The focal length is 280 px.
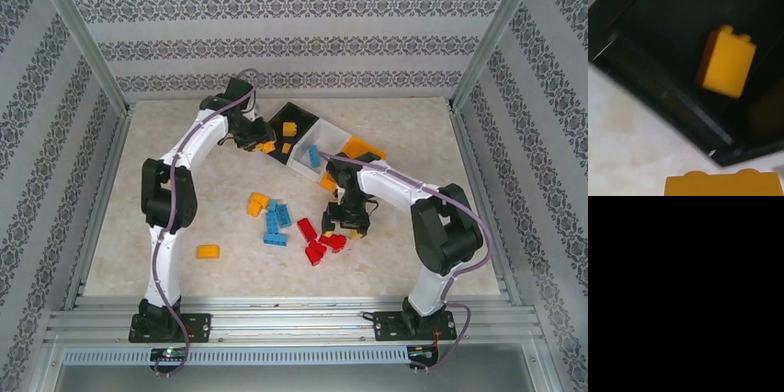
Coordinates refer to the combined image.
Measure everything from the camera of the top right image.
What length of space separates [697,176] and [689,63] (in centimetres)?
12.6

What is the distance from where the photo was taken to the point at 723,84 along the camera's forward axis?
187 mm

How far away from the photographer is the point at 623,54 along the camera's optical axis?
14.0cm

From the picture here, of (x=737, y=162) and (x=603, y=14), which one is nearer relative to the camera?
(x=603, y=14)

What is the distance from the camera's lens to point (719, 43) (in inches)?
7.14

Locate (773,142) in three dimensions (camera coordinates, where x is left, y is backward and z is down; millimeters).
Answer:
(-51, -153, 26)

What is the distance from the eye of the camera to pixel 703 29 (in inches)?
7.61

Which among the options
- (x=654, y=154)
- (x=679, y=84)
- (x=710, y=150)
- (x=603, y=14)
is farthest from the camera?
(x=654, y=154)

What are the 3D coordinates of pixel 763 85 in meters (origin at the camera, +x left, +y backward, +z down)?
(-0.056, -0.194, -0.009)

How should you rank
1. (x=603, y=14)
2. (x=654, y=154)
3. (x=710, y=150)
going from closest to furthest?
1. (x=603, y=14)
2. (x=710, y=150)
3. (x=654, y=154)

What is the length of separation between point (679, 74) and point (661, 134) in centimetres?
4.4

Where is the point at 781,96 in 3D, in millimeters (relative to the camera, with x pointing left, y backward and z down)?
(-62, -172, -1)

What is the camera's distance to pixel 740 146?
0.165 m

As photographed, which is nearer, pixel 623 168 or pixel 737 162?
pixel 737 162

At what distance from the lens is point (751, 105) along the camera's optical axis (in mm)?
190

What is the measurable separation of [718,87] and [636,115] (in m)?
0.057

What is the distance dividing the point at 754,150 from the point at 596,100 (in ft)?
0.329

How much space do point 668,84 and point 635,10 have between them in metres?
0.056

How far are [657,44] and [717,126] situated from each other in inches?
2.60

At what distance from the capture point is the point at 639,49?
0.140 metres

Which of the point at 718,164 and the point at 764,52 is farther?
the point at 764,52

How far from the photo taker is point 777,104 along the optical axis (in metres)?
0.171

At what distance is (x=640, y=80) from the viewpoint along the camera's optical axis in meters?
0.150
